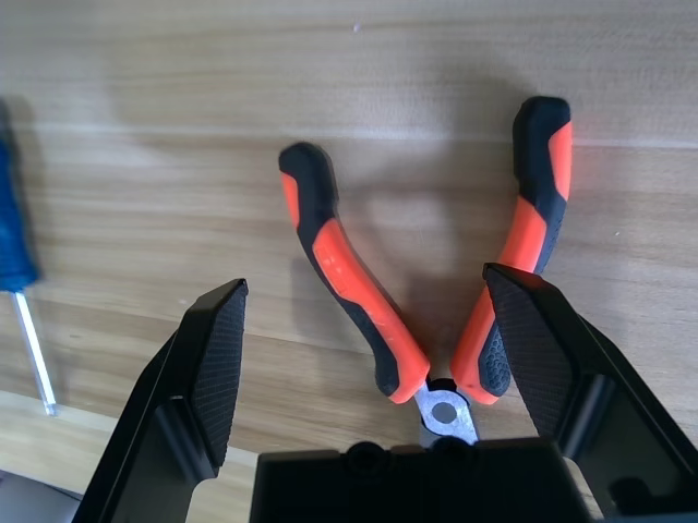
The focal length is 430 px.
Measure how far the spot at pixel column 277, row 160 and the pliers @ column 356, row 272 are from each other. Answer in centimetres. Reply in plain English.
The vector from the spot at pixel column 277, row 160 to the pliers @ column 356, row 272 has a length of 5.6 cm.
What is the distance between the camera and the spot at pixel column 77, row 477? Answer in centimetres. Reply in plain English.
From the look of it, the spot at pixel column 77, row 477 is 23.1 cm from the camera.
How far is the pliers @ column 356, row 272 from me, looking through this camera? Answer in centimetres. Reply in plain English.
From the look of it, the pliers @ column 356, row 272 are 14.7 cm from the camera.
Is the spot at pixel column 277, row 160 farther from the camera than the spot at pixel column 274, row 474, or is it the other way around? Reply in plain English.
Checking the spot at pixel column 277, row 160 against the spot at pixel column 274, row 474, the farther from the camera turns out to be the spot at pixel column 277, row 160.
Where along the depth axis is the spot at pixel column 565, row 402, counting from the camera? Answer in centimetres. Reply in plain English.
The distance from the camera to the spot at pixel column 565, row 402 is 8.3 cm.
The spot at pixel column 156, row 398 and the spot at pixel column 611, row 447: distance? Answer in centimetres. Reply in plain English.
The distance from the spot at pixel column 156, row 398 to the spot at pixel column 611, row 447 is 8.5 cm.
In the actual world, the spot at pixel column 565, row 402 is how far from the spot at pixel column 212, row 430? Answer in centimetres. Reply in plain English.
Taking depth into account, the spot at pixel column 565, row 402 and the spot at pixel column 212, row 430 are 7.2 cm apart.
